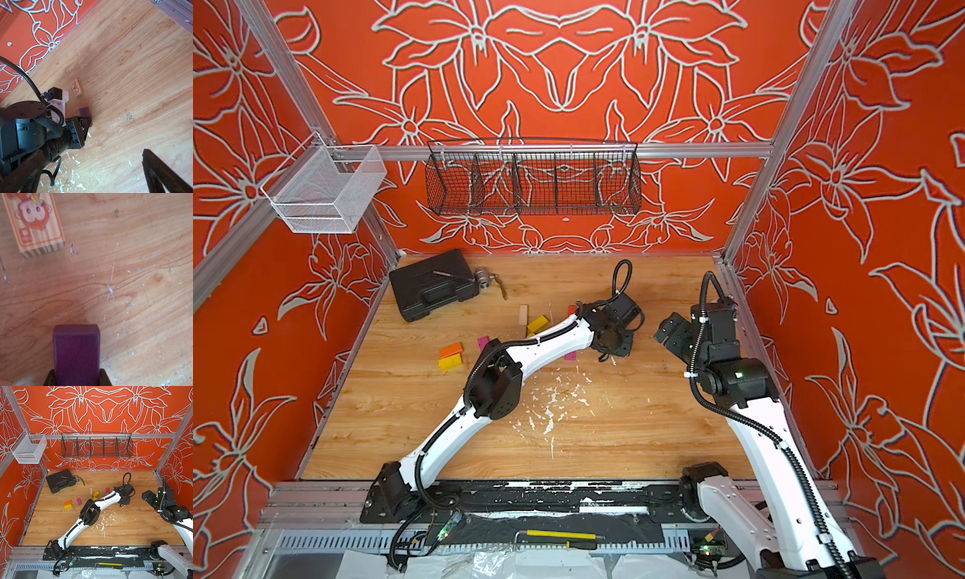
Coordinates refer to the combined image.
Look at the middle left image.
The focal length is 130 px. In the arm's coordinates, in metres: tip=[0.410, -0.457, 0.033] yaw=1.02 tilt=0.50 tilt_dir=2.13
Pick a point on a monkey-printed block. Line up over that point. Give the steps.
Monkey-printed block: pixel (35, 223)
Going straight down, the gripper lands at: (78, 375)
Offset right in the image: about -0.029 m
Offset up in the image: about 0.098 m
Image right, in the arm's axes = (cos(yaw), sin(yaw)) = (cos(1.02), sin(1.02)) = (0.523, 0.852)
Image up, in the arm's axes = (-sin(yaw), cos(yaw)) = (-0.852, 0.523)
Move = offset right * image right + offset up * image up = -0.029 * (0.523, 0.852) + 0.098 * (-0.852, 0.523) = (-0.099, 0.027) m
New position = tip + move = (0.410, -0.457) + (-0.099, 0.027) = (0.311, -0.430) m
Distance to move = sqrt((-0.099)^2 + 0.027^2) = 0.103 m
Lined up to begin with (within 0.02 m)? 0.103 >= 0.02, so no
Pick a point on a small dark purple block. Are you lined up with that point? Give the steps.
Small dark purple block: pixel (76, 360)
Going straight down, the gripper lands at: (78, 375)
Offset right in the image: about -0.005 m
Offset up in the image: about 0.017 m
Image right, in the arm's axes = (cos(yaw), sin(yaw)) = (cos(1.02), sin(1.02)) = (0.523, 0.852)
Image up, in the arm's axes = (-sin(yaw), cos(yaw)) = (-0.852, 0.523)
Move = offset right * image right + offset up * image up = -0.005 * (0.523, 0.852) + 0.017 * (-0.852, 0.523) = (-0.017, 0.005) m
New position = tip + move = (0.410, -0.457) + (-0.017, 0.005) = (0.393, -0.452) m
Distance to move = sqrt((-0.017)^2 + 0.005^2) = 0.018 m
Lined up (within 0.02 m)? 0.018 < 0.02, so yes
